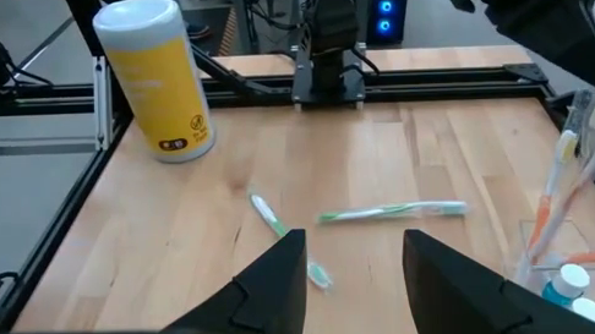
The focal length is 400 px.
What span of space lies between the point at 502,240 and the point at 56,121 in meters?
2.402

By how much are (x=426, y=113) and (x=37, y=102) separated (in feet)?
2.328

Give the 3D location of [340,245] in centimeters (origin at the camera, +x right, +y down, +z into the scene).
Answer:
(5.4, 9.6, 48.0)

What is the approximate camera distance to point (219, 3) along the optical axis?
3.203 meters

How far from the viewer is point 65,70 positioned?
2684 millimetres

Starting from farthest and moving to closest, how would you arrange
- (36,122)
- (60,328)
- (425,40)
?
(425,40) > (36,122) > (60,328)

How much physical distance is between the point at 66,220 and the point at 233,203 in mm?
227

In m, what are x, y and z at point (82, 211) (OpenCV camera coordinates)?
(-0.298, 0.062, 0.568)

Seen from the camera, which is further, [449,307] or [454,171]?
[454,171]

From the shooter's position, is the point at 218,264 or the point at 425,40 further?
the point at 425,40

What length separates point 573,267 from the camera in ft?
1.064

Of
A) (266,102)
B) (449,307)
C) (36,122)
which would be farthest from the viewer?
(36,122)

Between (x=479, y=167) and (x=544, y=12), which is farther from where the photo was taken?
(x=479, y=167)

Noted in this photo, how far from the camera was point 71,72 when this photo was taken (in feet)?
8.692

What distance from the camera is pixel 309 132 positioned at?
0.651 meters

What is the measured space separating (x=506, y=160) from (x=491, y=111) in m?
0.124

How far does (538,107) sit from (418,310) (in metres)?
0.684

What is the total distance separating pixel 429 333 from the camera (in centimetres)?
8.5

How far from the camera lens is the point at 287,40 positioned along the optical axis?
255.4 centimetres

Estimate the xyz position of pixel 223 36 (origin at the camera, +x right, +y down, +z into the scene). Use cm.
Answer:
(-49.6, -88.7, 275.6)

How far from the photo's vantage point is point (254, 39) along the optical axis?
210.9 centimetres

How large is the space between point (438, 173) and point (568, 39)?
316 mm

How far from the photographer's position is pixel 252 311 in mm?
62
